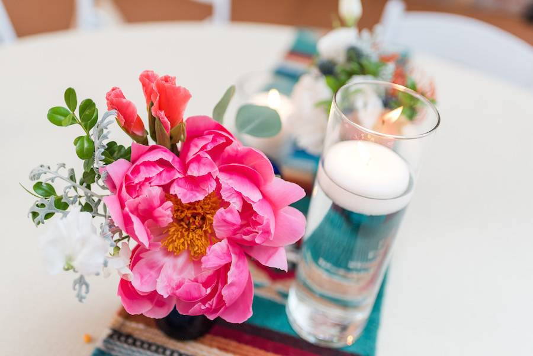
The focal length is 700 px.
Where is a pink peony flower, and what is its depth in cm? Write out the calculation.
Location: (202, 221)
Edges: (179, 310), (225, 129)
Span in pixels = sqrt((225 - 179)^2 + (310 - 129)^2) = 187 px
True span ≈ 13.5 cm
Distance = focal length * true span / span in pixels = 700 * 13.5 / 187 = 50.5 cm
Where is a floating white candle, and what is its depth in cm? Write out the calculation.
Location: (365, 177)
Edges: (323, 163), (410, 193)
Span in pixels = sqrt((410 - 323)^2 + (193 - 163)^2) = 92 px
True span ≈ 7.4 cm
Distance = focal length * true span / span in pixels = 700 * 7.4 / 92 = 56.3 cm
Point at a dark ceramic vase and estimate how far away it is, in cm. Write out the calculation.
Location: (184, 326)
Edges: (157, 324), (211, 326)
Span in pixels = sqrt((211 - 157)^2 + (326 - 324)^2) = 54 px
True span ≈ 4.6 cm
Distance = focal length * true span / span in pixels = 700 * 4.6 / 54 = 59.6 cm
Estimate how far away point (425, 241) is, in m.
0.75
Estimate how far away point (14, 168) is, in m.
0.75
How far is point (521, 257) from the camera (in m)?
0.74
